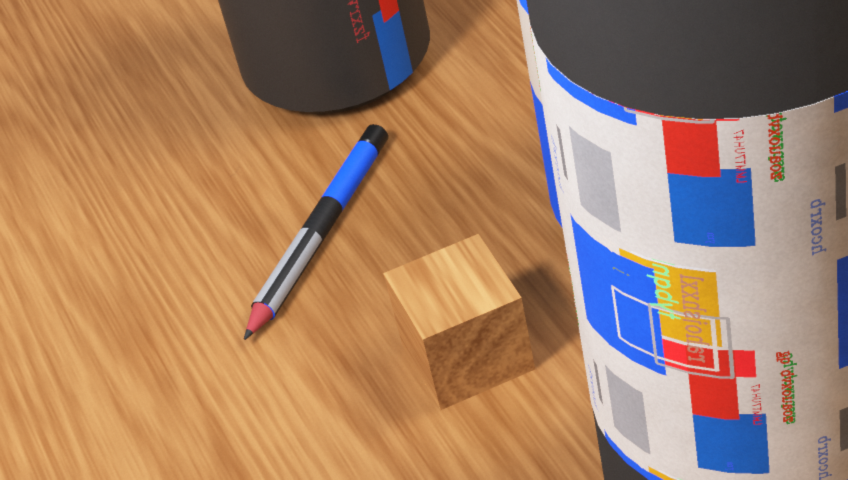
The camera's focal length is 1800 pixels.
Comparing the block at (x=460, y=321) and point (x=512, y=56), the smaller distance from the camera belongs to the block at (x=460, y=321).
The estimated distance from point (x=427, y=349) to the block at (x=460, y=321) is 0.011 m.
Point (x=427, y=349) lies at roughly 0.458 m from the camera.
From the viewpoint of this photo, the pen at (x=316, y=228) is 0.524 m away.
Point (x=737, y=228) appears at a camera distance of 0.329 m.
The estimated depth of point (x=440, y=405) from the camera is 0.473 m.
By my estimate, point (x=166, y=224) is 0.547 m from the camera.
The segment joining the pen at (x=316, y=228) and point (x=166, y=224) has a length of 0.052 m.
